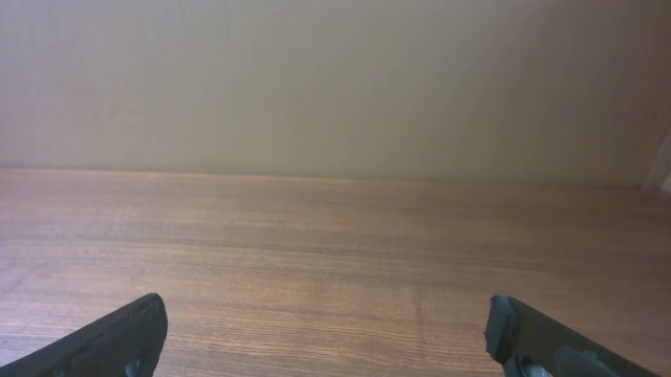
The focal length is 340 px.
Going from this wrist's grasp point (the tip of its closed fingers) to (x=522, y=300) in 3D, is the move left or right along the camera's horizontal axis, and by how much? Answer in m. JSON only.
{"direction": "right", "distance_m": 0.199}

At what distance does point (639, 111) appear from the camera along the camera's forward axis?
545 millimetres

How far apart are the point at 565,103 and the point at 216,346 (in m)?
0.611

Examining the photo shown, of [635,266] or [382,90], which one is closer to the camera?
[635,266]

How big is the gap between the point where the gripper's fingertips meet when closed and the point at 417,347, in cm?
24.5

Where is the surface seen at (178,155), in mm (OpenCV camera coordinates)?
(-295, -61, 651)

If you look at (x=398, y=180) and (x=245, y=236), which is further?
(x=398, y=180)

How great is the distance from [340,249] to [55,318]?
30.4cm

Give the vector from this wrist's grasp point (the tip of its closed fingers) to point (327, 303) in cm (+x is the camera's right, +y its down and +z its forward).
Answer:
(-0.5, 8.4, 25.5)

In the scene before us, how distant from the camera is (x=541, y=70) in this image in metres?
0.531

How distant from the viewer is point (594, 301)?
351mm

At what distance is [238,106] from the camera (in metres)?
0.599

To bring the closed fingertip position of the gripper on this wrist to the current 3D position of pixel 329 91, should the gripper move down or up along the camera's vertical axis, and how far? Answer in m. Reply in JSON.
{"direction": "up", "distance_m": 0.197}

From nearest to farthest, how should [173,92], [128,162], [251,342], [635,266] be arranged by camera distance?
[251,342]
[635,266]
[173,92]
[128,162]

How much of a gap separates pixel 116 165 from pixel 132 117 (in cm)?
11.5

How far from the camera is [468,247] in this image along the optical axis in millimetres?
437

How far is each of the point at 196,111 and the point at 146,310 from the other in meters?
0.586

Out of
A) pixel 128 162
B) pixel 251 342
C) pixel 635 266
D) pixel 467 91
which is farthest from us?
pixel 128 162

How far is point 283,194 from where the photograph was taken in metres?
0.575

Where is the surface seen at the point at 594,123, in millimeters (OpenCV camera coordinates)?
(436, -107, 559)

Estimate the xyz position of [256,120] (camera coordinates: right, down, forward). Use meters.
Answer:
(-0.136, -0.119, 0.608)

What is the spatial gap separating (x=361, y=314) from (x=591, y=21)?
53.7 cm

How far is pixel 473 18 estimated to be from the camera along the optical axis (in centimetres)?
50.7

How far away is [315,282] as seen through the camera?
1.239 ft

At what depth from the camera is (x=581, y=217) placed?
0.506 m

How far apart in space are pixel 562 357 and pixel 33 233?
61.3cm
